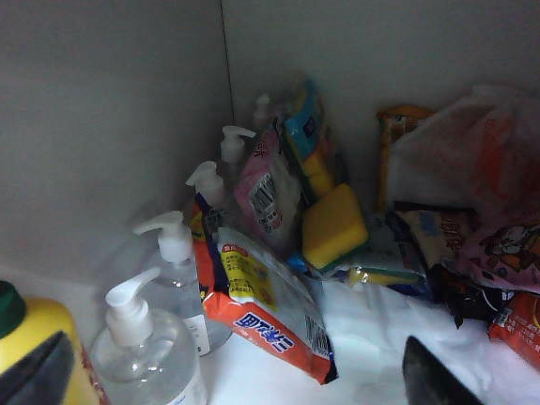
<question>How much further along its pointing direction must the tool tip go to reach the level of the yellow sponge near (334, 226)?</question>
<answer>310mm</answer>
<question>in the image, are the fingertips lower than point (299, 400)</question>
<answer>no</answer>
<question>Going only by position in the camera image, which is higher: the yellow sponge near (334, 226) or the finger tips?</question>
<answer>the yellow sponge near (334, 226)</answer>
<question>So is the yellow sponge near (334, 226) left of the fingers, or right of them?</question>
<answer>right</answer>
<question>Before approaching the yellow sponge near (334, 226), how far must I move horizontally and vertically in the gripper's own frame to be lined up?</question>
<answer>right: 70mm, then down: 208mm</answer>
